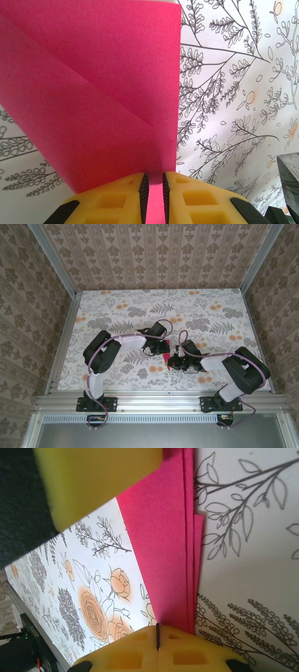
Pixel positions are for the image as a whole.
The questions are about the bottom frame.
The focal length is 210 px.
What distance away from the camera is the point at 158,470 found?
0.223 feet

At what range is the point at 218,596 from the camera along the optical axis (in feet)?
0.221

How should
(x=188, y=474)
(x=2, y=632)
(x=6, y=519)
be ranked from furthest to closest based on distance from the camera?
(x=2, y=632) → (x=188, y=474) → (x=6, y=519)

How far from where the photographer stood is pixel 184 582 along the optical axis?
0.075 meters

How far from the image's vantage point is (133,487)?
79 mm

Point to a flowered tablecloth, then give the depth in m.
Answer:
(262, 561), 0.054 m

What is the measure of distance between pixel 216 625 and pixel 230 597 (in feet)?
0.042

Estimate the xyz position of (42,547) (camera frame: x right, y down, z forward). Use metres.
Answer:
(-0.107, -0.013, 0.213)

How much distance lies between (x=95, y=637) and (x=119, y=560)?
8.8 centimetres

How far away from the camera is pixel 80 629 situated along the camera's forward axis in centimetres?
19.1

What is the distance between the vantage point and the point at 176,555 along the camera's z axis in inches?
2.91

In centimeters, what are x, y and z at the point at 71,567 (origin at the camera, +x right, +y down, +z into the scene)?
(-6.0, 0.6, 16.5)

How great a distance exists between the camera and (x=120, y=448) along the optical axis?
4.7 cm

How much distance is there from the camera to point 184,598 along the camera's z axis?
0.254ft

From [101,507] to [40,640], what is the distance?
353mm

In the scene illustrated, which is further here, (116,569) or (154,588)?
(116,569)

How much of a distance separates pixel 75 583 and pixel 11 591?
51.3cm

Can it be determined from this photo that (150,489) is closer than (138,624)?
Yes
